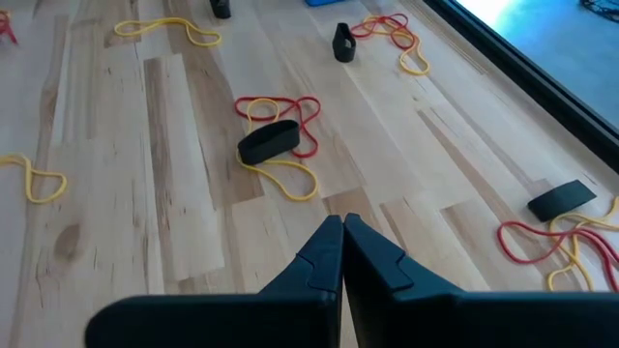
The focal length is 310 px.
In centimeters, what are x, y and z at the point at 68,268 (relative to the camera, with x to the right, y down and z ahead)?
(-18.0, 6.9, 22.6)

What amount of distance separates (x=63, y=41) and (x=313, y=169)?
365mm

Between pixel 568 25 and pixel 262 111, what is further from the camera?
pixel 568 25

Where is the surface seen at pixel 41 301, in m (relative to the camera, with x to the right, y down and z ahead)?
(-0.188, 0.087, 0.213)

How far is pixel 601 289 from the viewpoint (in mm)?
231

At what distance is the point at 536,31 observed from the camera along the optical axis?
2018 millimetres

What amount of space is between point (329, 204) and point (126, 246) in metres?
0.16

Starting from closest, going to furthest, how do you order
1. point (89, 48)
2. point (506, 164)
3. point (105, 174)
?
point (105, 174) → point (506, 164) → point (89, 48)

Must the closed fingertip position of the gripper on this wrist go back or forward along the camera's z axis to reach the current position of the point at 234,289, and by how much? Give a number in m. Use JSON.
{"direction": "forward", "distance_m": 0.113}

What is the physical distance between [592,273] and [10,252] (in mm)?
438

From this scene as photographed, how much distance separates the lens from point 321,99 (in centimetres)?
34.1

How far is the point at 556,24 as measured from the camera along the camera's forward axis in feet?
6.80

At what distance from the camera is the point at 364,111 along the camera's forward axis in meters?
0.33

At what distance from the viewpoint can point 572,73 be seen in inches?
69.25

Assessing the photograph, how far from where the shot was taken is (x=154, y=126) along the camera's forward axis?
310 millimetres

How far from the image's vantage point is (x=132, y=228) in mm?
246

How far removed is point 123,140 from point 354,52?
0.27 metres

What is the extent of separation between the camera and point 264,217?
0.26 metres

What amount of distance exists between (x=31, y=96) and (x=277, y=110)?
0.853 feet

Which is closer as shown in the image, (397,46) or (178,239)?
(178,239)

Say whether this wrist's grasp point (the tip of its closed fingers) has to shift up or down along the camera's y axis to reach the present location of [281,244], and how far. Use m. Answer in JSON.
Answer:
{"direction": "down", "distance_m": 0.036}

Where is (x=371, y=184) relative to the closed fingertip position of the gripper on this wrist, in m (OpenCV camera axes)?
(0.039, -0.009, 0.170)

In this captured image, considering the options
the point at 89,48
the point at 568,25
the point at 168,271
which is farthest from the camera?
the point at 568,25

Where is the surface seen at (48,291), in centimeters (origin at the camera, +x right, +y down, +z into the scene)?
(-18.6, 8.2, 21.7)

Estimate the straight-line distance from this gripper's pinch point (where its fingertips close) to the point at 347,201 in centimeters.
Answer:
15.9

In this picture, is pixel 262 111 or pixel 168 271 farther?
pixel 262 111

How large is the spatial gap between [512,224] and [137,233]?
0.30m
